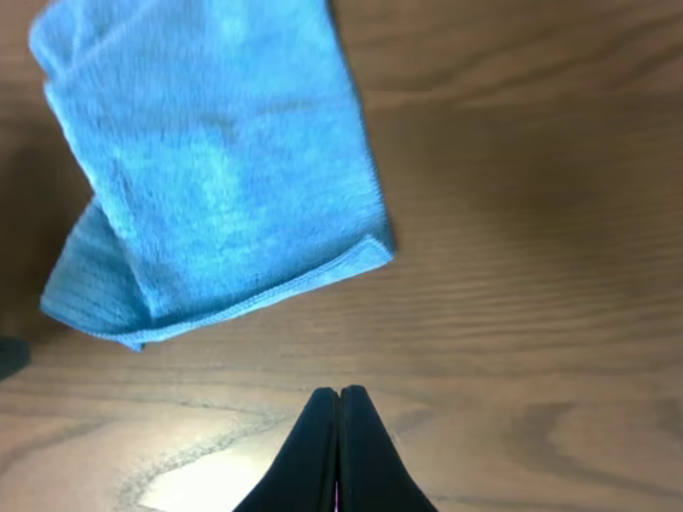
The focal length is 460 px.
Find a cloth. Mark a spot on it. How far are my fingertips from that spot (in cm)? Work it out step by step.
Where the fingertips would meet: pixel (336, 423), depth ≈ 9.5 cm
Cloth: pixel (201, 90), depth ≈ 27.9 cm
Forward = object depth − fingertip depth = 27.9 − 9.5 = 18.4 cm
Right of the fingertips ≈ -8.2 cm
Down from the fingertips ≈ -13.4 cm
Straight-line distance = √(forward² + right² + down²) = √(18.4² + (-8.2)² + (-13.4)²) = 24.2 cm
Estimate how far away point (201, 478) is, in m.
0.27
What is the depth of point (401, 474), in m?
0.07
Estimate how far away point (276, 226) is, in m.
0.28
